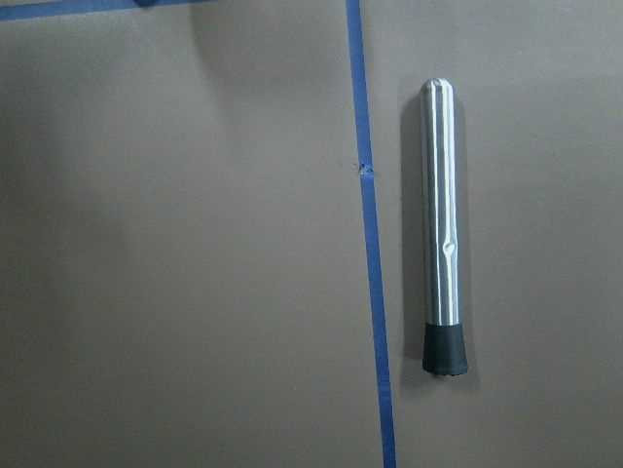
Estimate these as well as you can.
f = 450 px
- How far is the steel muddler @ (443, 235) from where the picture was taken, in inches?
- About 12.5 inches.
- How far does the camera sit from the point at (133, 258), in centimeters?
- It's 33.2 centimeters away.
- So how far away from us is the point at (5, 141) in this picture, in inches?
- It's 12.8 inches away.
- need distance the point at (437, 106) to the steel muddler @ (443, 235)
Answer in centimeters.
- About 9.0 centimeters.
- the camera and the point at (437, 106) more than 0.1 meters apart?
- yes
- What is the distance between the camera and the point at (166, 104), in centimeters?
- 32.6 centimeters.
